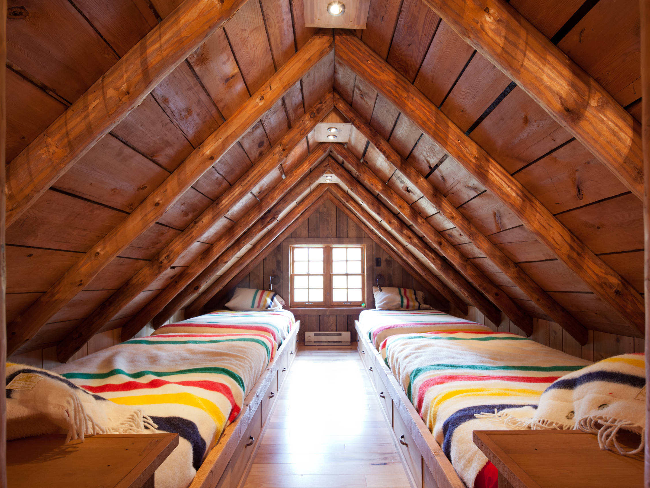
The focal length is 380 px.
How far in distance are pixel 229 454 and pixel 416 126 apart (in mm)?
1643

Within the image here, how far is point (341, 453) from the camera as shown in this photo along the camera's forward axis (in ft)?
7.66

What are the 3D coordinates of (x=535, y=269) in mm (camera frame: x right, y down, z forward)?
(1227, 148, 2178)

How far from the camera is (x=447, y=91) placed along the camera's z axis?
154 centimetres

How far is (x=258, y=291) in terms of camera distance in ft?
15.8

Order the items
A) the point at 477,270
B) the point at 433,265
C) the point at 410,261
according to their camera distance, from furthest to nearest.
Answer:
the point at 410,261
the point at 433,265
the point at 477,270

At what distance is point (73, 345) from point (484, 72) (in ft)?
8.97

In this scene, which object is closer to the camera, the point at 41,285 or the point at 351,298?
the point at 41,285

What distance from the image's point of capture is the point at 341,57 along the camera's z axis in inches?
67.9

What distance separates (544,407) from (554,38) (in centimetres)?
111

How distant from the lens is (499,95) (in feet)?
4.45

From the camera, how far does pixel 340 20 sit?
5.05 feet

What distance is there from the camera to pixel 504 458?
2.78 feet

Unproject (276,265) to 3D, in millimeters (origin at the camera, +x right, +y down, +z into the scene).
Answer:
(-654, 285, 5187)

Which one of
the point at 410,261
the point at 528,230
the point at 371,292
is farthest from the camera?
the point at 371,292

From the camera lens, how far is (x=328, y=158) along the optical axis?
335 cm

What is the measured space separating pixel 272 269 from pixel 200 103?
148 inches

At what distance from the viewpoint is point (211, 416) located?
149 cm

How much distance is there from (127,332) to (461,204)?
9.00ft

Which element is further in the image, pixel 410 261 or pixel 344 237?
pixel 344 237

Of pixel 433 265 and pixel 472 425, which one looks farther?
pixel 433 265

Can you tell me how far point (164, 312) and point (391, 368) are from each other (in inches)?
87.6

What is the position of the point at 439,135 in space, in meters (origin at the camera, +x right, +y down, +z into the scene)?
(0.50, -0.47, 1.64)
